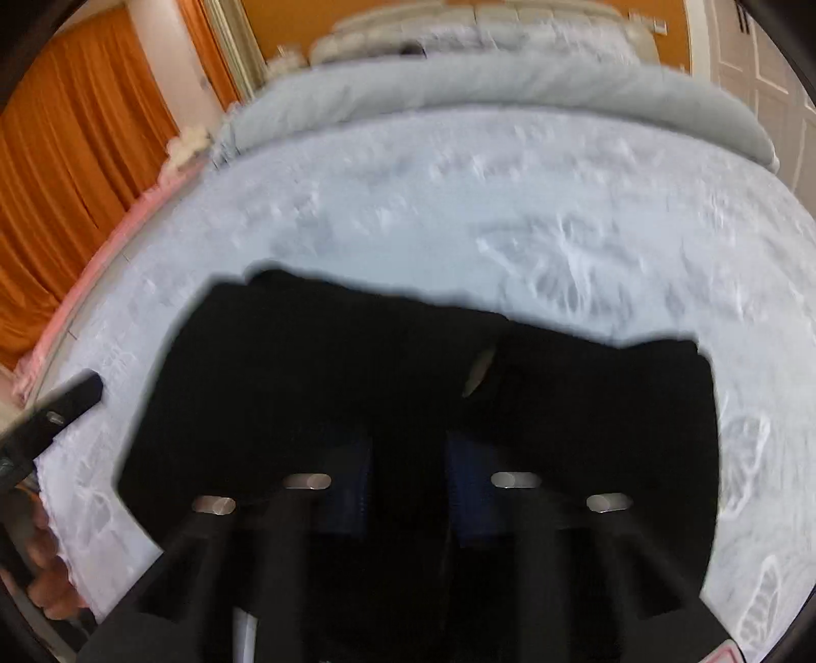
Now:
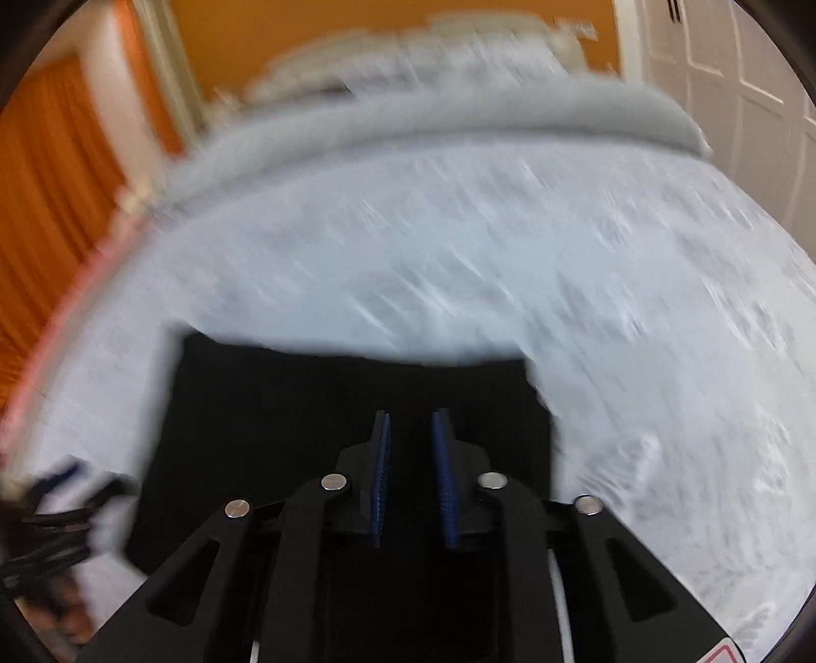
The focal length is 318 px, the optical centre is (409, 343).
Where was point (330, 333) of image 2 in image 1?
[456, 273]
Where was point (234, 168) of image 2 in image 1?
[306, 118]
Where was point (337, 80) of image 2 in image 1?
[416, 43]
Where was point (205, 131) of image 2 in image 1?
[266, 89]
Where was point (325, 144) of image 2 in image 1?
[407, 101]
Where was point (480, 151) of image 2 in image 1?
[576, 126]
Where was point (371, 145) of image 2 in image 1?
[457, 107]
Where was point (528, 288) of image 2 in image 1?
[656, 259]
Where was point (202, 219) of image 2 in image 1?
[270, 164]
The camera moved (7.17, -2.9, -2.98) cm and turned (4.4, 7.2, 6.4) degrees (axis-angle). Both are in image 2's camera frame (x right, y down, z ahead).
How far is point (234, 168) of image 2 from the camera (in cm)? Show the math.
Match in image 1: (306, 118)
Lens distortion: too large to triangulate
Depth by eye ~ 75.8 cm
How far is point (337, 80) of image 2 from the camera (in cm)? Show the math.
Match in image 1: (416, 43)
Lens distortion: too large to triangulate
Depth by eye ~ 89.2 cm
